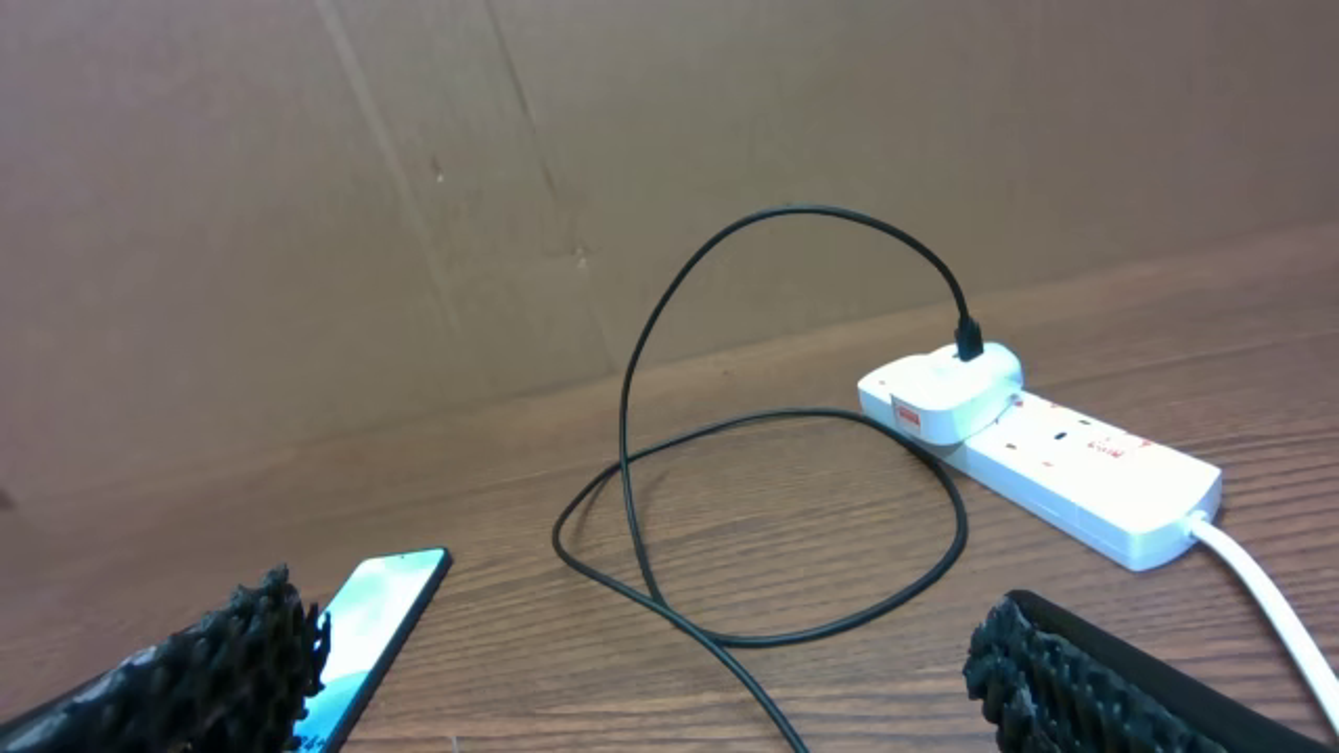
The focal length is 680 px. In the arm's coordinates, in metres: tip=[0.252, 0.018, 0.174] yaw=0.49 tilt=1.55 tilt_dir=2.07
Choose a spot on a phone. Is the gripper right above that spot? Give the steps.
Phone: at (383, 597)
Spot straight below the gripper: below the picture
Error right in the picture: about -0.244 m
Error up in the picture: about 0.256 m
Picture right, in the arm's axes = (cos(yaw), sin(yaw)) = (cos(0.49), sin(0.49)) = (0.882, 0.471)
Picture up, in the arm's axes = (-sin(yaw), cos(yaw)) = (-0.471, 0.882)
Move = error right * picture right + error up * picture up = -0.244 * (0.882, 0.471) + 0.256 * (-0.471, 0.882) = (-0.336, 0.111) m
Target = tip + move = (0.252, 0.018) + (-0.336, 0.111) = (-0.084, 0.129) m
Length of the move = sqrt((-0.336)^2 + 0.111^2) = 0.354 m
Lined up (within 0.02 m)? 0.354 >= 0.02, so no
